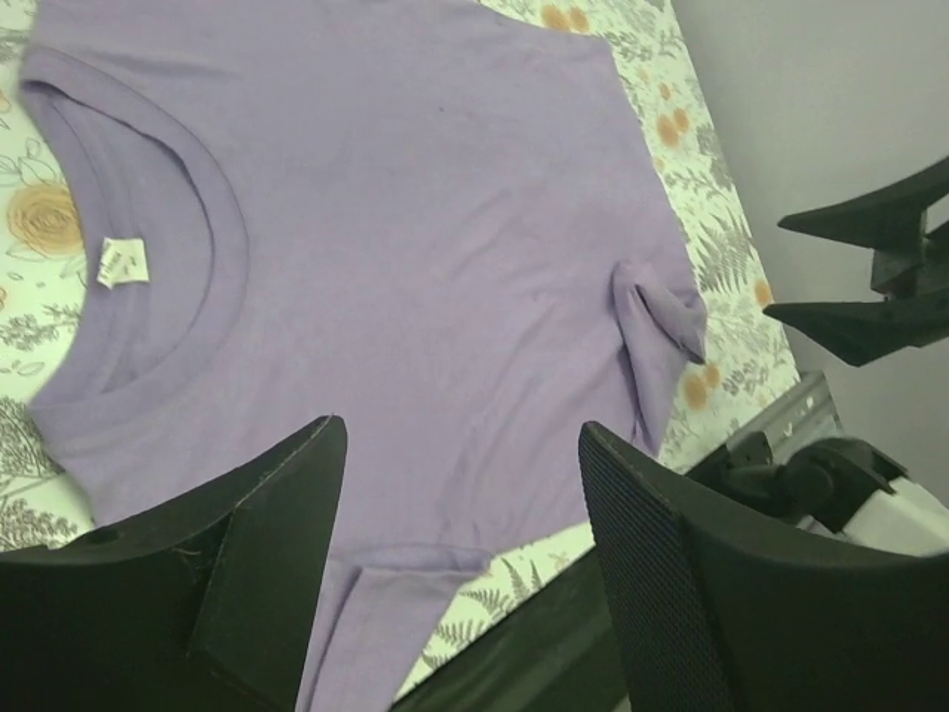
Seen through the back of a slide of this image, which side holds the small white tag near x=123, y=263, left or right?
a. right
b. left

a

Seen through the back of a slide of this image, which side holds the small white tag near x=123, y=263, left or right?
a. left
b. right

b

